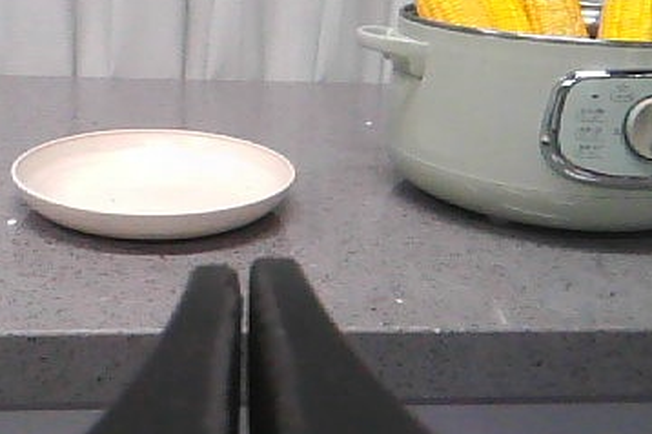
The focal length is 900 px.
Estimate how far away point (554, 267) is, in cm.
56.0
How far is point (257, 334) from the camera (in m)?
0.09
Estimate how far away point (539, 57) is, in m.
0.57
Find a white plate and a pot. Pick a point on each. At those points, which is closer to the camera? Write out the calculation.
White plate: at (108, 183), depth ≈ 66.8 cm
Pot: at (554, 132), depth ≈ 56.9 cm
Compare the depths: 56.9 < 66.8
Closer to the camera: pot
